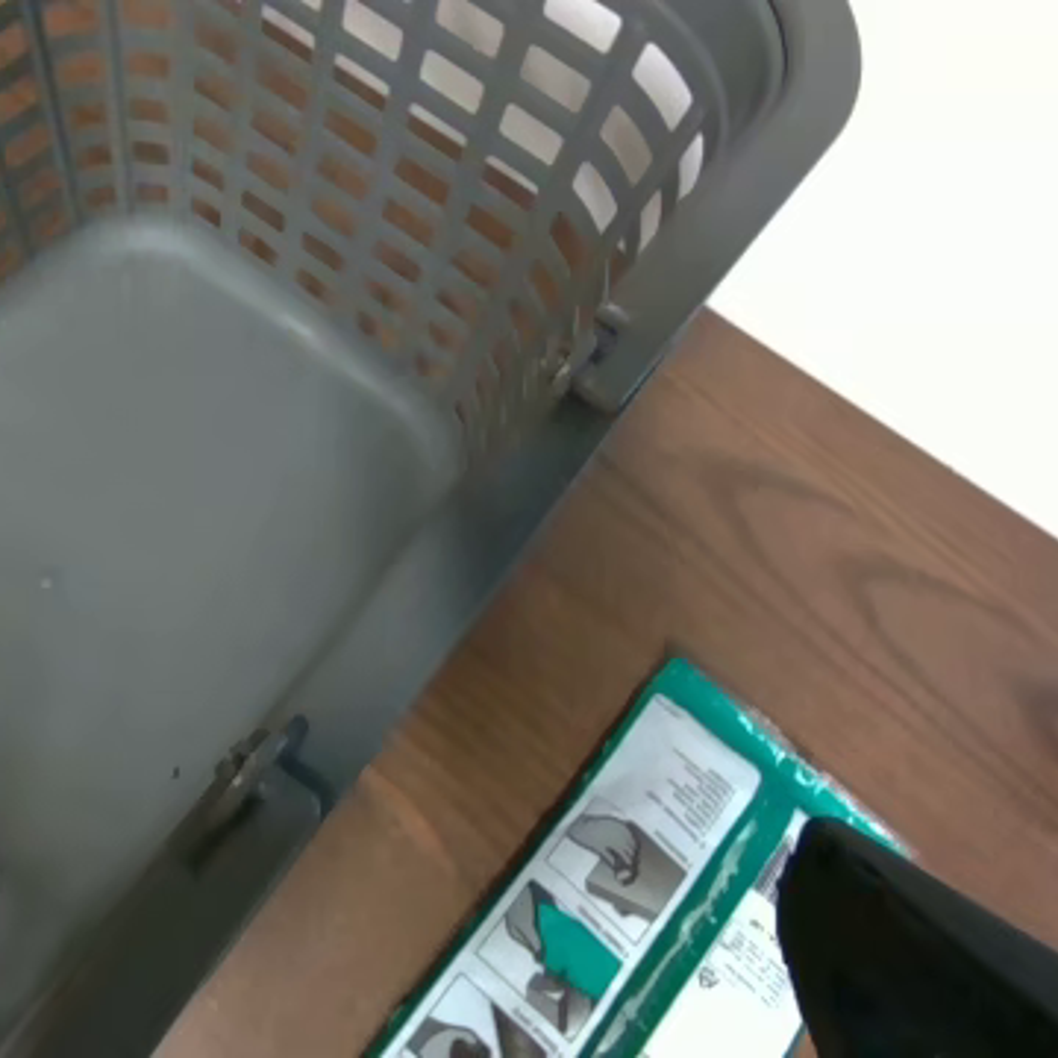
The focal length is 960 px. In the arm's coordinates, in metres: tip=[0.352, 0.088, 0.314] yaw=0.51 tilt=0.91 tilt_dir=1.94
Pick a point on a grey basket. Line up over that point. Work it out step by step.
Grey basket: pixel (333, 233)
Where the gripper would land: (237, 952)
Gap right in the image ≈ 0.017 m
Gap up in the image ≈ 0.292 m
Image right, in the arm's axes = (cos(yaw), sin(yaw)) = (cos(0.51), sin(0.51)) = (0.873, 0.488)
Image up, in the arm's axes = (-sin(yaw), cos(yaw)) = (-0.488, 0.873)
Move = gap right × image right + gap up × image up = 0.017 × (0.873, 0.488) + 0.292 × (-0.488, 0.873) = (-0.128, 0.263) m
New position = tip + move = (0.352, 0.088) + (-0.128, 0.263) = (0.224, 0.351) m
Length of the move = √((-0.128)² + 0.263²) = 0.292 m
Lined up before moving (within 0.02 m)? 0.292 ≥ 0.02, so no
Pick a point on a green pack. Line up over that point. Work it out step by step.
Green pack: pixel (612, 959)
Where the gripper would land: (237, 952)
Gap right in the image ≈ 0.153 m
Gap up in the image ≈ -0.002 m
Image right, in the arm's axes = (cos(yaw), sin(yaw)) = (cos(0.51), sin(0.51)) = (0.873, 0.488)
Image up, in the arm's axes = (-sin(yaw), cos(yaw)) = (-0.488, 0.873)
Move = gap right × image right + gap up × image up = 0.153 × (0.873, 0.488) + (-0.002) × (-0.488, 0.873) = (0.135, 0.073) m
New position = tip + move = (0.352, 0.088) + (0.135, 0.073) = (0.487, 0.161) m
Length of the move = √(0.135² + 0.073²) = 0.153 m
Lined up before moving (within 0.02 m)? 0.153 ≥ 0.02, so no
